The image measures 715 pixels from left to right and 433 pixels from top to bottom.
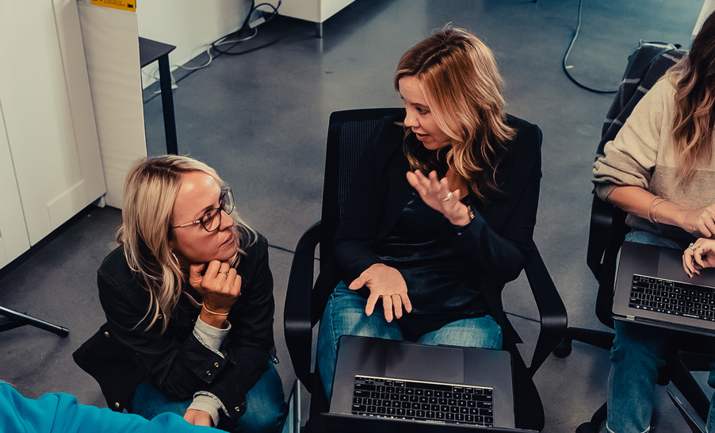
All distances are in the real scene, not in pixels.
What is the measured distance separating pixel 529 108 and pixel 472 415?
8.97ft

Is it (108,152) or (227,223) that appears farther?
(108,152)

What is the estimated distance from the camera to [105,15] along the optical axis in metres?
2.69

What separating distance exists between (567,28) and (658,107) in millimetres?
3109

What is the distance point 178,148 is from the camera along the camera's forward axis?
3535 mm

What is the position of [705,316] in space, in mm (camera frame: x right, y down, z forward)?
(861, 248, 1802)

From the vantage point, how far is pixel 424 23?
494cm

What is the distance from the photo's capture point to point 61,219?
2941 millimetres

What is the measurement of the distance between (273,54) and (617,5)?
2538mm

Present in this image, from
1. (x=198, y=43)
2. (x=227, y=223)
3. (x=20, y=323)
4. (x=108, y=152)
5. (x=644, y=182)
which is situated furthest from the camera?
(x=198, y=43)

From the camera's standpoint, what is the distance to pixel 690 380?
2.16 metres

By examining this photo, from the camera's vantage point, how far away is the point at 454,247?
6.32ft

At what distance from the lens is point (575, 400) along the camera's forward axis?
7.60 ft

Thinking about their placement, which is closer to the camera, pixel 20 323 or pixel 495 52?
pixel 20 323

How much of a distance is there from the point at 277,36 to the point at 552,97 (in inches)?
68.9

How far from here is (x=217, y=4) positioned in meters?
4.46

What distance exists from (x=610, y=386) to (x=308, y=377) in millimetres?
833

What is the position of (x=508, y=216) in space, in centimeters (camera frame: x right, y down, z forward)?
(39, 0, 189)

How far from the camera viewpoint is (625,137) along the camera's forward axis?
6.78ft

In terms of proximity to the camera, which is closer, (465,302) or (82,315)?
(465,302)

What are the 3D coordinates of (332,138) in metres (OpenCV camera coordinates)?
(-0.06, -0.20, 1.94)

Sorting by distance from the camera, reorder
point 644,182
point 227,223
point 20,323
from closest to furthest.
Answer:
point 227,223 < point 644,182 < point 20,323

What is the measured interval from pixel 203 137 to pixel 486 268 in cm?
216
